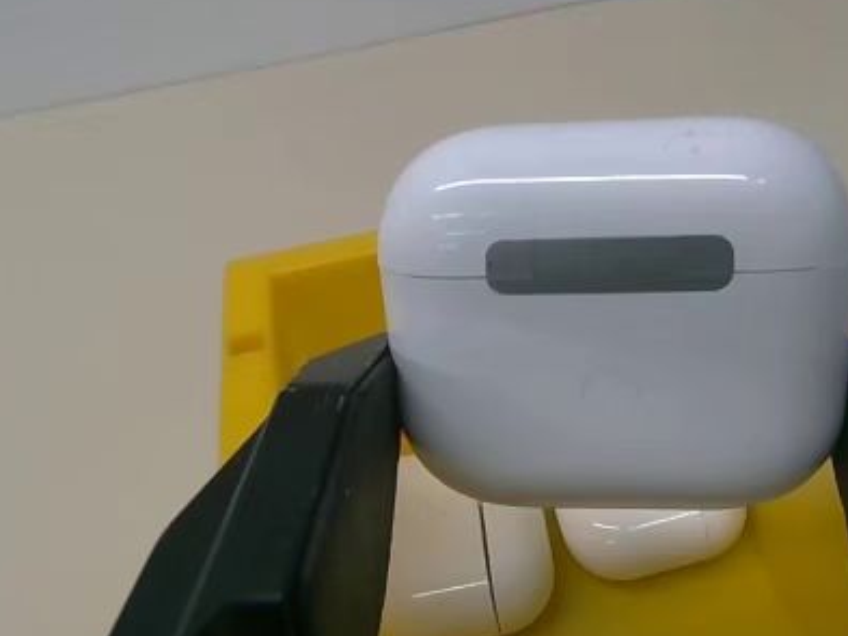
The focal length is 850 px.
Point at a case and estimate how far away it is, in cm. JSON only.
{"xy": [622, 296], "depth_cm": 8.5}
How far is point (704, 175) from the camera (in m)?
0.081
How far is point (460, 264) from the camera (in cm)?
8.5
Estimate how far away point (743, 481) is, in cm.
8.9
